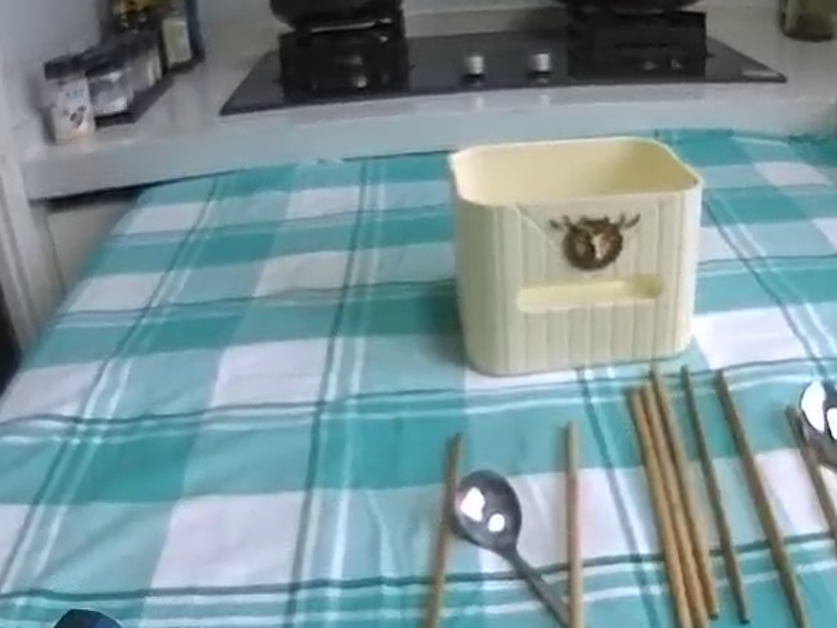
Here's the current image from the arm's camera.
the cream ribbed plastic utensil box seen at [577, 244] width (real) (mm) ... 158
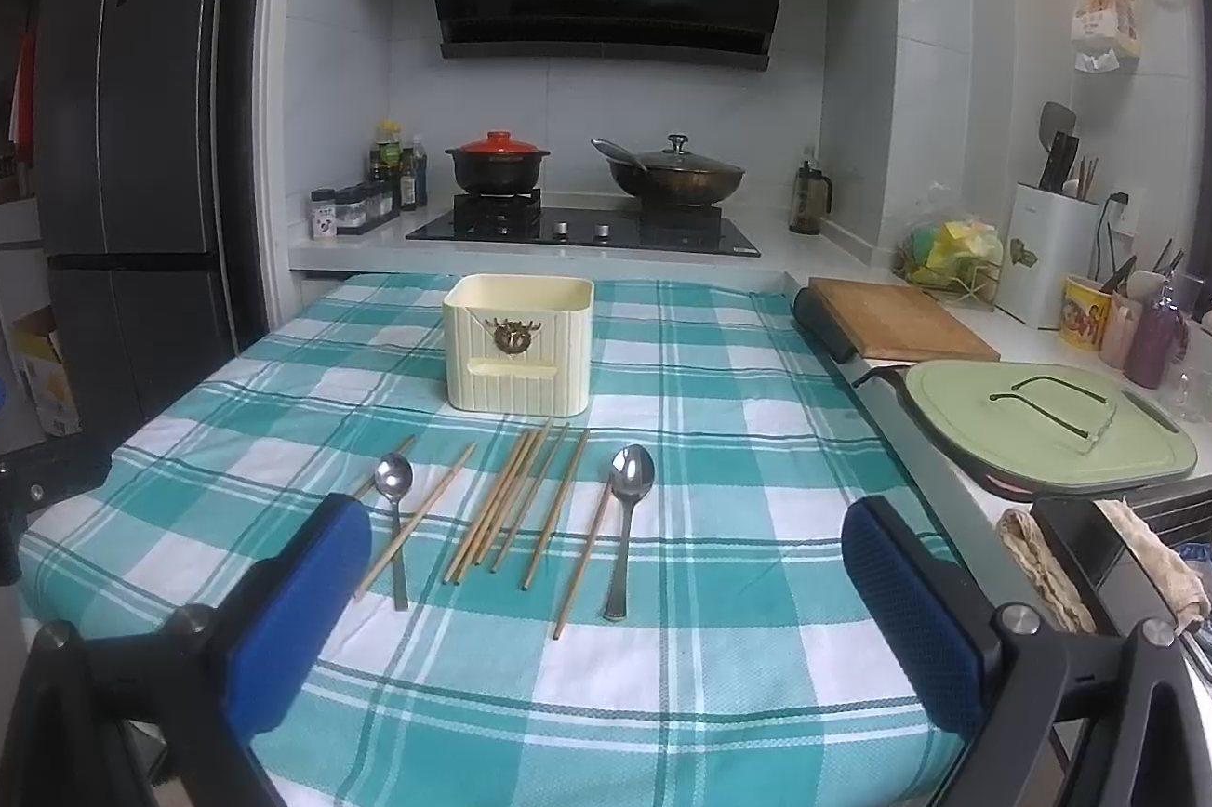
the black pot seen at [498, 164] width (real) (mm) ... 204
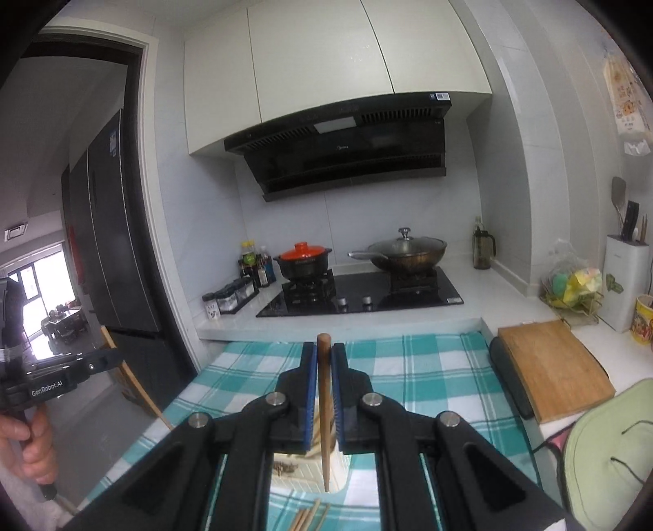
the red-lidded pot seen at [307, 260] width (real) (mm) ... 198
